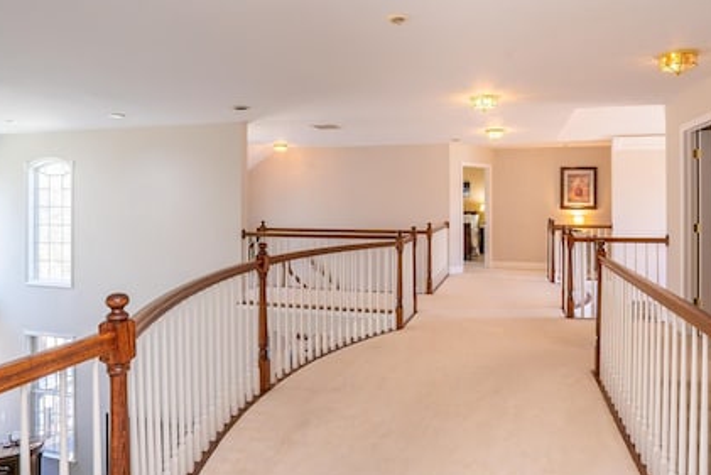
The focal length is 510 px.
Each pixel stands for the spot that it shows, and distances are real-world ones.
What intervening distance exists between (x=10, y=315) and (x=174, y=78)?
19.8 ft

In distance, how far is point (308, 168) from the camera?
968 centimetres

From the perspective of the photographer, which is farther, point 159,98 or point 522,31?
point 159,98

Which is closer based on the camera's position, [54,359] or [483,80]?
[54,359]

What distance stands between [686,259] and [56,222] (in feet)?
27.9

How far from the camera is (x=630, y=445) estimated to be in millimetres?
2907

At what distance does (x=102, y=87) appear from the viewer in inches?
184

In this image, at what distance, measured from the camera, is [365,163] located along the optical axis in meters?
9.31

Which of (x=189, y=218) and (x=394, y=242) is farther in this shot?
(x=189, y=218)

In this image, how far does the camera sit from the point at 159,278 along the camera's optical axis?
7402 mm

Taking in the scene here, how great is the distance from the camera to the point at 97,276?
25.4ft

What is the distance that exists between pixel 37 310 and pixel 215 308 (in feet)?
20.9

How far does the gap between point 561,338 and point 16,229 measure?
26.4 ft

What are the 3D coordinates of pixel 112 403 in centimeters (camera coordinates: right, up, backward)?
(-87, -59, -194)

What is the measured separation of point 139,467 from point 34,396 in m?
7.21

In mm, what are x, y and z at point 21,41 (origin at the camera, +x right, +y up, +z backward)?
(-2189, 1296, -3369)

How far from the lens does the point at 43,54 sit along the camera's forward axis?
3.68m

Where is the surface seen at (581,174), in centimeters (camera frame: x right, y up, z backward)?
(432, 120, -941)

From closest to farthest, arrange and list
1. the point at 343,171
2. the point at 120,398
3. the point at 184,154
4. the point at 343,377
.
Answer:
1. the point at 120,398
2. the point at 343,377
3. the point at 184,154
4. the point at 343,171

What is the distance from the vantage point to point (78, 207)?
7.73 metres

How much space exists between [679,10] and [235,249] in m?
5.62

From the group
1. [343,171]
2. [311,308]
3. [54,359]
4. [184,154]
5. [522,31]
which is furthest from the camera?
[343,171]

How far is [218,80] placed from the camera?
438cm
